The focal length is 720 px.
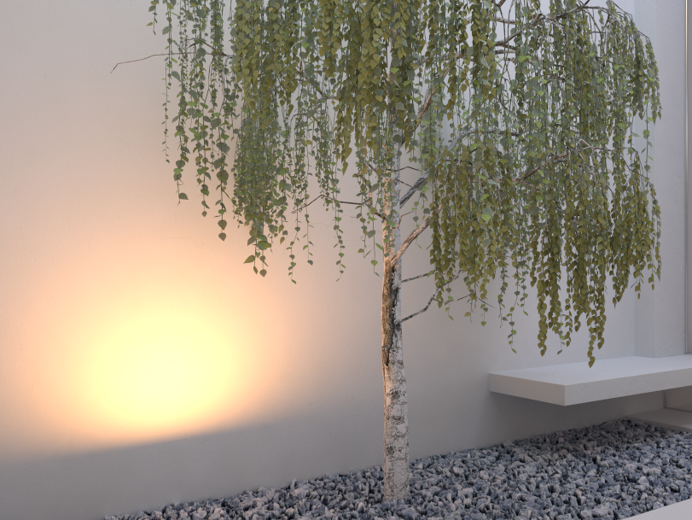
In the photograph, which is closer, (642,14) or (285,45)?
(285,45)

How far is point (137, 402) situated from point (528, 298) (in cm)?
206

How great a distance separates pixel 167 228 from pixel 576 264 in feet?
5.83

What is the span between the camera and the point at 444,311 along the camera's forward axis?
3.90 metres

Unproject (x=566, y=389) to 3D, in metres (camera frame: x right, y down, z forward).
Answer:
(1.06, 0.64, 3.37)

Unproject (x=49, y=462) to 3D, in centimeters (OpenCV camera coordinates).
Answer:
(-110, 80, 322)

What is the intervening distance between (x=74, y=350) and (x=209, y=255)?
0.63 meters

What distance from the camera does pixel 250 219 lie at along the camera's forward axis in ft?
10.2

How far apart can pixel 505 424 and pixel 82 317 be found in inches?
85.8

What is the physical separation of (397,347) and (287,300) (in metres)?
0.67

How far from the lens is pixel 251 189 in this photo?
8.69ft

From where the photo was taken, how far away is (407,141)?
232 centimetres

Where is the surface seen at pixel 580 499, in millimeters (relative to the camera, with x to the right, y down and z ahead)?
(971, 1008, 2840)

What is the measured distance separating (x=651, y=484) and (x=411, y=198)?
1899 mm

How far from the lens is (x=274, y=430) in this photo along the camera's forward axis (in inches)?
140

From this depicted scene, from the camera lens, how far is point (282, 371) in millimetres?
3570

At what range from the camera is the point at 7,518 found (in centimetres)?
317

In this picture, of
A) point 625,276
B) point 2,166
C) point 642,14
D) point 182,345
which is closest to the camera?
point 625,276

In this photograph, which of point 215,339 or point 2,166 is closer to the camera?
point 2,166

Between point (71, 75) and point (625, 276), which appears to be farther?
point (71, 75)

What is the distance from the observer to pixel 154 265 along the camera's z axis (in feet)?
11.1

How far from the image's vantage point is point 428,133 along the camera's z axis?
99.3 inches

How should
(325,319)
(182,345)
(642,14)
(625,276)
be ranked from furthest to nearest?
(642,14) > (325,319) > (182,345) > (625,276)
